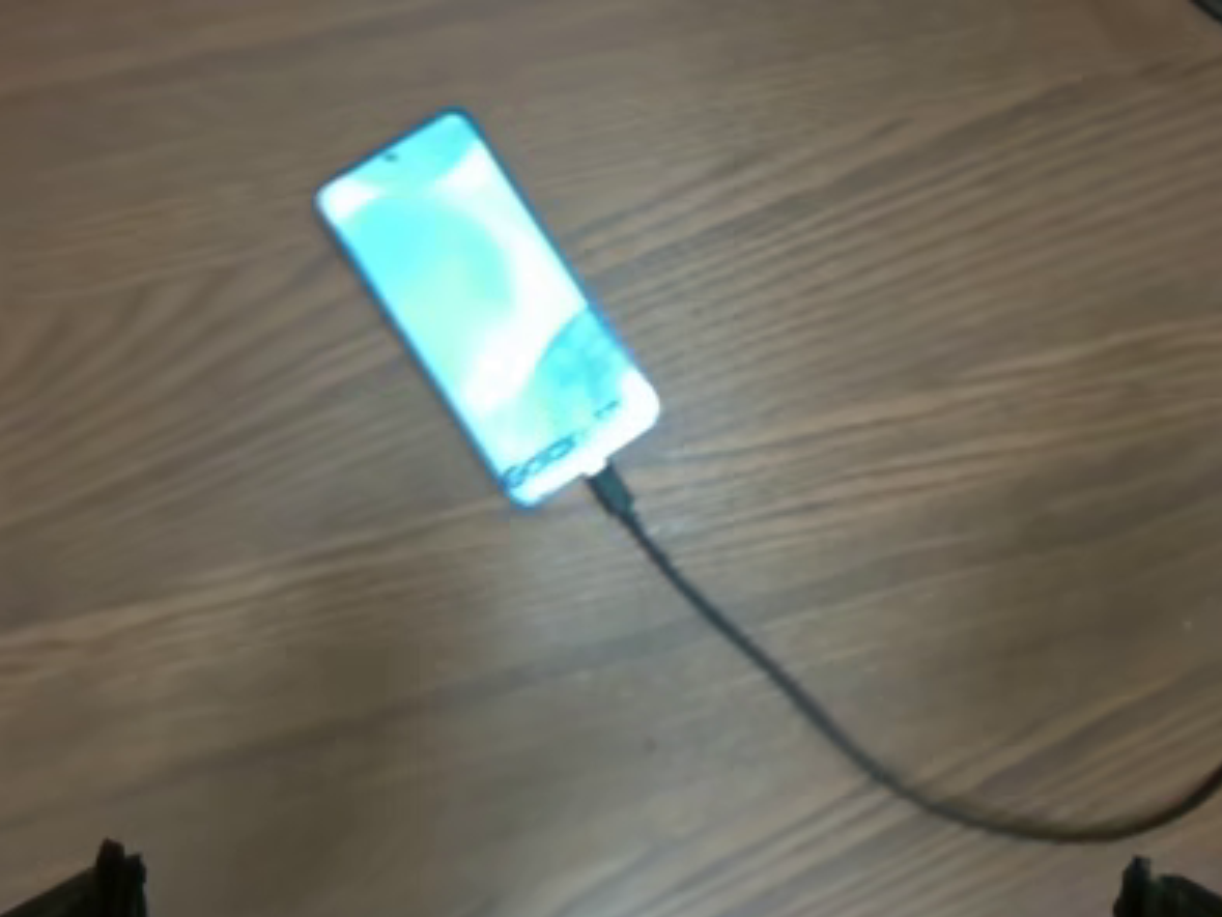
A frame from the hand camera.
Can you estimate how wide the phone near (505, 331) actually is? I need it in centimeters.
To grasp the phone near (505, 331), the gripper must open about 7.2cm.
